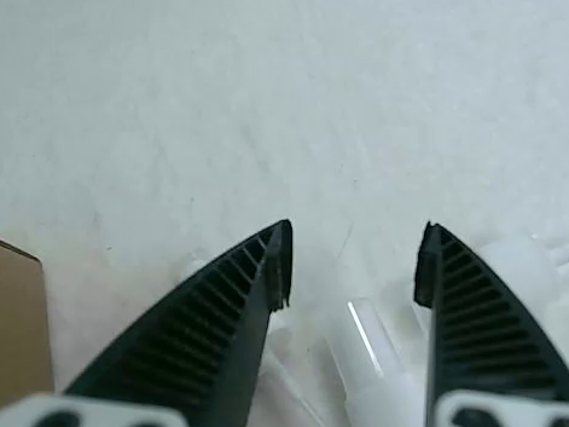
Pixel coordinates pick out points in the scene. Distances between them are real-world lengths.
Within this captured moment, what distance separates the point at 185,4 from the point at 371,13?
0.092m

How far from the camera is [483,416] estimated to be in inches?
3.35

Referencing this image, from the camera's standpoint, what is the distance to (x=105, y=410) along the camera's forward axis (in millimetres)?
78

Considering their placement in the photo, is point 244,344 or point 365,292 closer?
point 244,344

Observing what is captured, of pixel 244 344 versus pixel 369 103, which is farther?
pixel 369 103

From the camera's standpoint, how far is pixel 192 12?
0.861ft

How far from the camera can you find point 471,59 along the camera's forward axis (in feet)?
0.728

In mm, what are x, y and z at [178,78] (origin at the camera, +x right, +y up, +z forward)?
(-48, 62, 248)

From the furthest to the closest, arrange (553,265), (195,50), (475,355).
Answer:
(195,50) > (553,265) > (475,355)

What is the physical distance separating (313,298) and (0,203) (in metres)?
0.145

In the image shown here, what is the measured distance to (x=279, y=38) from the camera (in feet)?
0.806

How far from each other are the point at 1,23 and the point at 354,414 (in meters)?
0.263

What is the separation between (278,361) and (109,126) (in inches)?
5.06

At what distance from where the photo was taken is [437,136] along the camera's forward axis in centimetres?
21.1

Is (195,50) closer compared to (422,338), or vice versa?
(422,338)

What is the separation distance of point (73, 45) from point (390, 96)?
16.0cm

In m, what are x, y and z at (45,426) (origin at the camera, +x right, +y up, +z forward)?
(-0.032, -0.028, 0.077)

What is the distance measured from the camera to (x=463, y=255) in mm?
126

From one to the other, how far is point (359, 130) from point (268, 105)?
41 millimetres

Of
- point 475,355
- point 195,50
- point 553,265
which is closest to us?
point 475,355

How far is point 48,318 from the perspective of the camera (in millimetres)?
213

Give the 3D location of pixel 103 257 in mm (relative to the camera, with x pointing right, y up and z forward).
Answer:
(-71, -17, 221)

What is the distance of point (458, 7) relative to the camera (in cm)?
23.3
